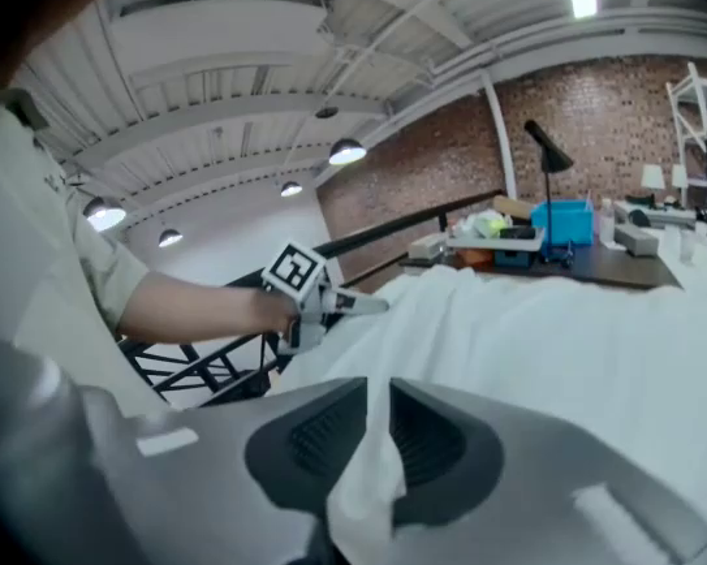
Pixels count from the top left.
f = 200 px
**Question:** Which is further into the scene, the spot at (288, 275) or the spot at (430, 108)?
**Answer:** spot at (430, 108)

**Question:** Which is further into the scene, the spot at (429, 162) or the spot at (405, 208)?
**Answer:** spot at (405, 208)

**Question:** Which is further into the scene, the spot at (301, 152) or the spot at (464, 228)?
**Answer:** spot at (301, 152)

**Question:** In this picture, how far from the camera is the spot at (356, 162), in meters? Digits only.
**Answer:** 4.15

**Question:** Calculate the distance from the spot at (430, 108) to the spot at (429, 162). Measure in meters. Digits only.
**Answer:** 0.85

